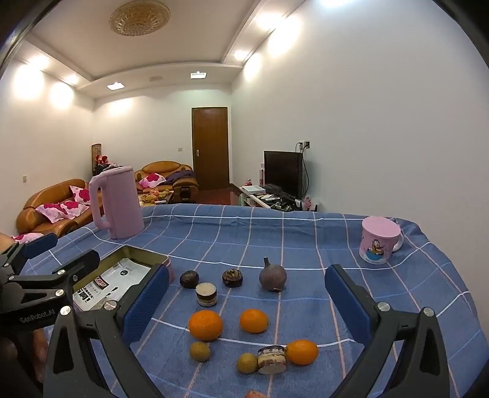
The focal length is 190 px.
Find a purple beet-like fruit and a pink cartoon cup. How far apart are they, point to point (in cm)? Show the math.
Purple beet-like fruit: at (272, 275), depth ≈ 30.2 cm
Pink cartoon cup: at (381, 234), depth ≈ 32.8 cm
Gap across the image ≈ 25.4 cm
Depth gap = 32.8 − 30.2 = 2.6 cm
Straight-line distance = √(gap across the image² + depth gap²) = √(25.4² + 2.6²) = 25.5 cm
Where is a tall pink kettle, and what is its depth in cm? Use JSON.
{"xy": [124, 221], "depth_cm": 50.2}
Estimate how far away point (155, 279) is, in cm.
9.0
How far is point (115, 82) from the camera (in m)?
2.584
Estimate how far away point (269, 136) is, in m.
2.439
